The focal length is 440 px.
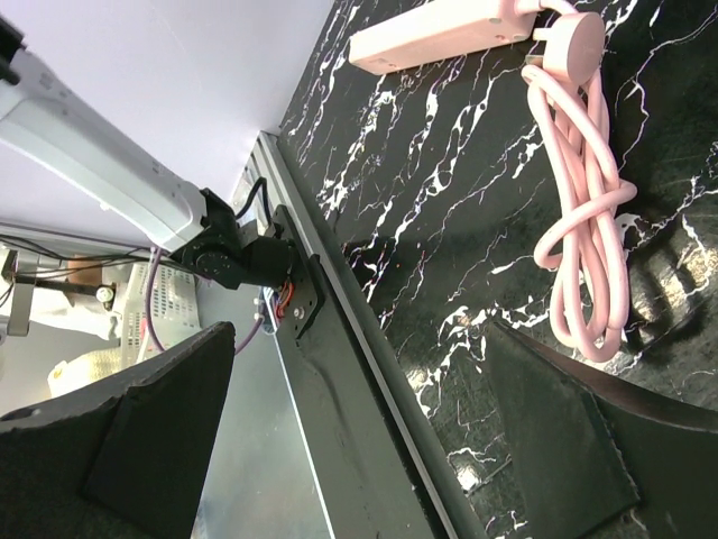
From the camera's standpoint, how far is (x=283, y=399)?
0.532 m

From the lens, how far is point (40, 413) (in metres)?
0.074

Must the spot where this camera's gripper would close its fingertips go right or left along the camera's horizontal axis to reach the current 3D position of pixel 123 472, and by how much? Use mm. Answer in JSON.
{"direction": "left", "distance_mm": 43}

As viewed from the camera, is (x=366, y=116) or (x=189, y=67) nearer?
(x=366, y=116)

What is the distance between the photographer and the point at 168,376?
9.9cm

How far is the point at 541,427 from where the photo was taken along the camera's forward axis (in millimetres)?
103

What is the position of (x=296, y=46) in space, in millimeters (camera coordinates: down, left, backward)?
(-356, 104, -682)

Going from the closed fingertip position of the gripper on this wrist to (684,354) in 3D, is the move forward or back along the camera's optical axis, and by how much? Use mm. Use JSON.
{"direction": "forward", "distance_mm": 61}

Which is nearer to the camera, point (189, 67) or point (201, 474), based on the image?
point (201, 474)

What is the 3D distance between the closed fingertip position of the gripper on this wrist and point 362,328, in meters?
0.288

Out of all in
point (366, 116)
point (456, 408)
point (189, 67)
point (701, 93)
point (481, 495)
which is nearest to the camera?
point (701, 93)

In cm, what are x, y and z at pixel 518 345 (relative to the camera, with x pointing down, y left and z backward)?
(1.9, -4.2, -11.8)

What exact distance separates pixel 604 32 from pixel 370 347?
0.300 metres

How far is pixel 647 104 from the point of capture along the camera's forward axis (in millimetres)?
242

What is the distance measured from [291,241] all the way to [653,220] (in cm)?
41.7

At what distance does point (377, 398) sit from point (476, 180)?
205 mm

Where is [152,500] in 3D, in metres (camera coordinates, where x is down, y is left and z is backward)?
(0.047, 0.044, -0.091)

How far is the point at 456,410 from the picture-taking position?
1.045 ft

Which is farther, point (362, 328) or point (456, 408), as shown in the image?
point (362, 328)

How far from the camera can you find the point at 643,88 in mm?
246

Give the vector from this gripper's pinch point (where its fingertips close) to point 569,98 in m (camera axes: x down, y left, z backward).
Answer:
(-0.112, -0.110, -0.079)

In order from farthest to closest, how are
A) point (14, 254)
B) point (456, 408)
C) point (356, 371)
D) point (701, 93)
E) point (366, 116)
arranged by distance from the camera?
point (14, 254) > point (366, 116) > point (356, 371) > point (456, 408) > point (701, 93)

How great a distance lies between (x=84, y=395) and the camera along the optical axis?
85 mm

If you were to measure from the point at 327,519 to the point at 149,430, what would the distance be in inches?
15.29

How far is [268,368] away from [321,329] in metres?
0.138

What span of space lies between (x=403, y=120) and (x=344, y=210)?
0.385ft

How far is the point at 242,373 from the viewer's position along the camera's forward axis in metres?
0.650
